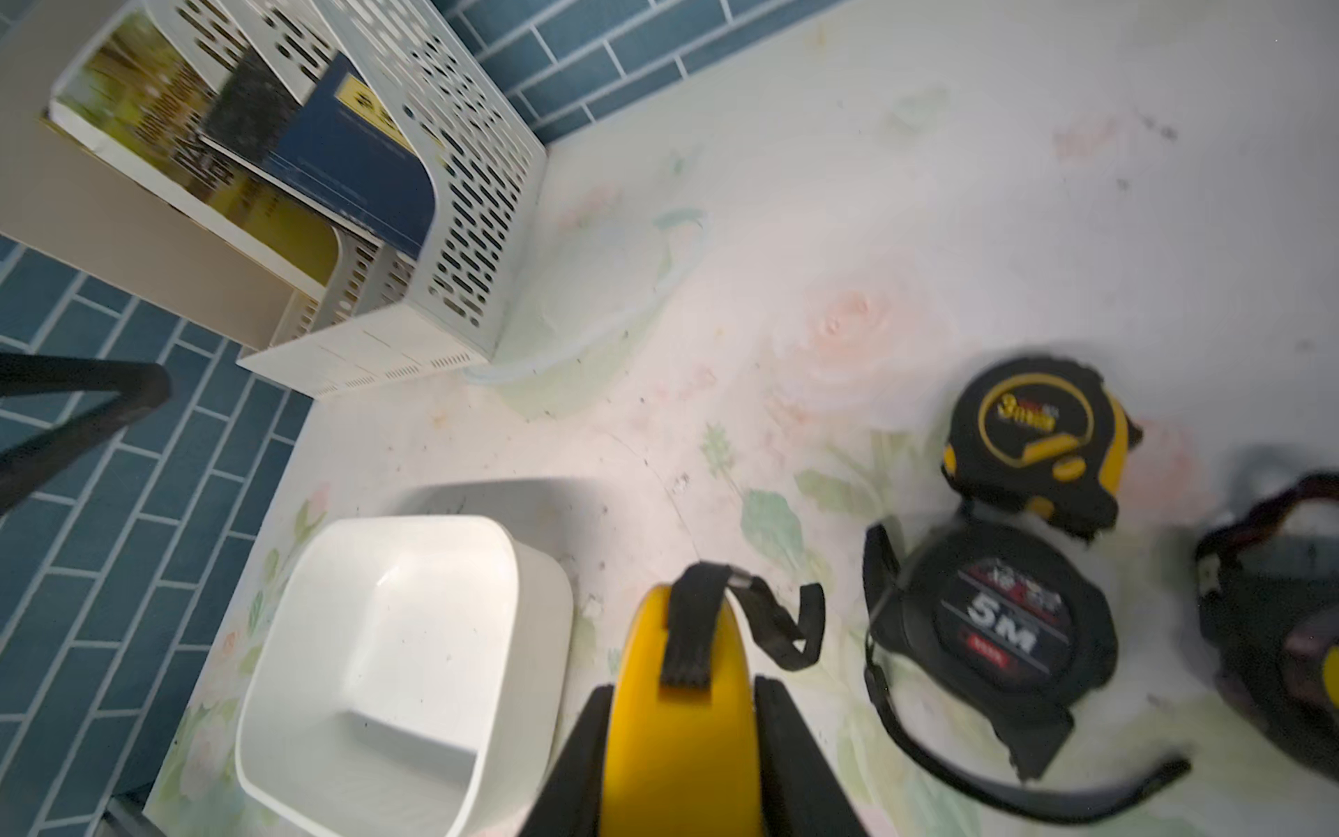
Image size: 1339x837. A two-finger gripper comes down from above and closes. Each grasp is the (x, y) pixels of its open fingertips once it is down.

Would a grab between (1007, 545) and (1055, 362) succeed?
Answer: No

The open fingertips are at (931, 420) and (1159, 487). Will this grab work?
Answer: Yes

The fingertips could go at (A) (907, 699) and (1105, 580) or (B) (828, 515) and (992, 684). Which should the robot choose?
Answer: A

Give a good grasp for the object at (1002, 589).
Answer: [[898, 545], [1111, 735]]

